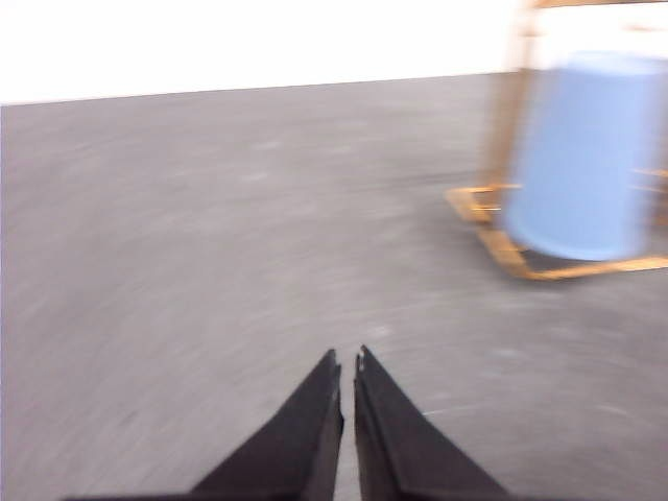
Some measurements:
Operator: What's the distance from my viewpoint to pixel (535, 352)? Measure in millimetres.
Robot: I'd estimate 294 mm.
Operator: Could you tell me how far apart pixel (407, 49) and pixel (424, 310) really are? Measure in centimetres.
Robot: About 51.3 cm apart.
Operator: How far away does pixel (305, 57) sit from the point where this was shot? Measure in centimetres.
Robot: I'd say 68.8 cm.
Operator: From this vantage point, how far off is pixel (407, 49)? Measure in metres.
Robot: Estimated at 0.707 m.
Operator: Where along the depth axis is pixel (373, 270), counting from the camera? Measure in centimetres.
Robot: I'd estimate 35.7 cm.
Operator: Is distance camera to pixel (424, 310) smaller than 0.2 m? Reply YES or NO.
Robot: NO
